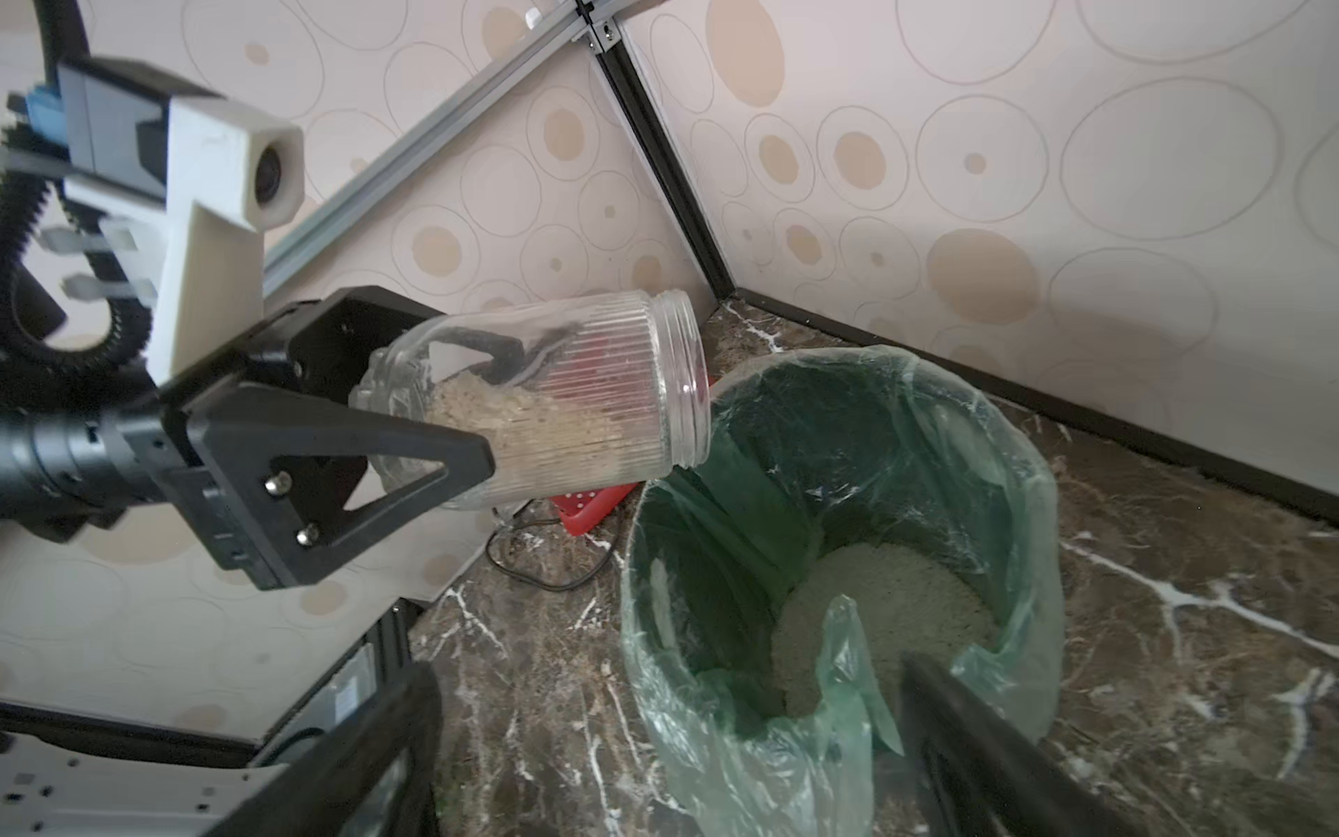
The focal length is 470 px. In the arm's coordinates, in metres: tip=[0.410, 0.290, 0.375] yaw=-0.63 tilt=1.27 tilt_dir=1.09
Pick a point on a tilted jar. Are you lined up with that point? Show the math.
Tilted jar: pixel (622, 376)
Spot straight below the gripper: (802, 778)
Offset right in the image ~ -0.025 m
Offset up in the image ~ 0.108 m
Image right, in the arm's axes = (cos(yaw), sin(yaw)) = (cos(-0.63), sin(-0.63)) = (0.808, -0.589)
Image up, in the arm's axes = (-sin(yaw), cos(yaw)) = (0.589, 0.808)
Move = offset right * image right + offset up * image up = -0.025 * (0.808, -0.589) + 0.108 * (0.589, 0.808) = (0.043, 0.102) m
Target = tip + move = (0.410, 0.290) + (0.043, 0.102) = (0.453, 0.392) m
Distance to move = sqrt(0.043**2 + 0.102**2) = 0.111 m
Lined up (within 0.02 m)? 0.111 >= 0.02, so no
